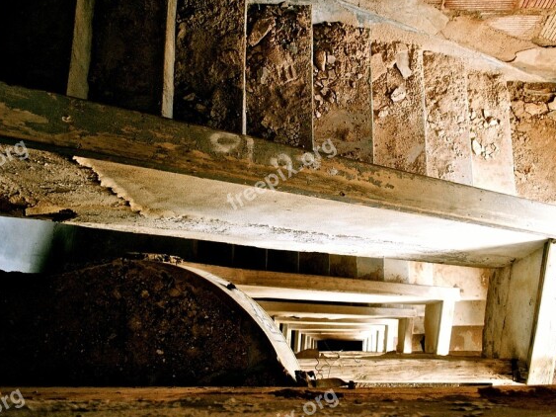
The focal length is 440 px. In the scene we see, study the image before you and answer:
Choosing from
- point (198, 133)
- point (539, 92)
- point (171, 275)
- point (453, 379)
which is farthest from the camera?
point (539, 92)

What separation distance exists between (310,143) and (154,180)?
0.88 meters

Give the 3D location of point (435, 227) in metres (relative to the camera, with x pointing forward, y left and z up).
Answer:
(2.15, -0.78, -0.10)

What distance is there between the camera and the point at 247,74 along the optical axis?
238cm

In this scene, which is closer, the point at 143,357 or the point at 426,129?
the point at 143,357

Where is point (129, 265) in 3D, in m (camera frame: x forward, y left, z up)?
(1.82, 0.60, -0.23)

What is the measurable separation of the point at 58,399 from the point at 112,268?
0.56m

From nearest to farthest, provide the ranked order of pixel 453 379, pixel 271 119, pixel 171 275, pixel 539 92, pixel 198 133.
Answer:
pixel 198 133, pixel 171 275, pixel 271 119, pixel 453 379, pixel 539 92

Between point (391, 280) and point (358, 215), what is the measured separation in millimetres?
2522

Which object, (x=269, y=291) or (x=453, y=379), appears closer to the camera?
(x=453, y=379)

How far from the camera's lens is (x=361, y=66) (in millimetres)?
2593

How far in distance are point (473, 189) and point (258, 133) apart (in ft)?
3.58

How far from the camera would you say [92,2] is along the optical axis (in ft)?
6.62

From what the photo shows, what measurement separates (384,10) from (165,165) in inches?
74.2

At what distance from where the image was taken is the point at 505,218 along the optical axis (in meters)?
2.09

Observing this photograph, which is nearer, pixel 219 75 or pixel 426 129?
pixel 219 75

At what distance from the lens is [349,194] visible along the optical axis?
5.81ft

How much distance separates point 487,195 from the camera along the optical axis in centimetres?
204

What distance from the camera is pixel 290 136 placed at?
2.23 m

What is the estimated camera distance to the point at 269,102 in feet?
7.59

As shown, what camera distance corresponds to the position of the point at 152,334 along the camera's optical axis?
1.75 metres

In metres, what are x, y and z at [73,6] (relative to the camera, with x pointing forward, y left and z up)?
(1.85, 0.83, 0.83)

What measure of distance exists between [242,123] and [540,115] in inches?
105
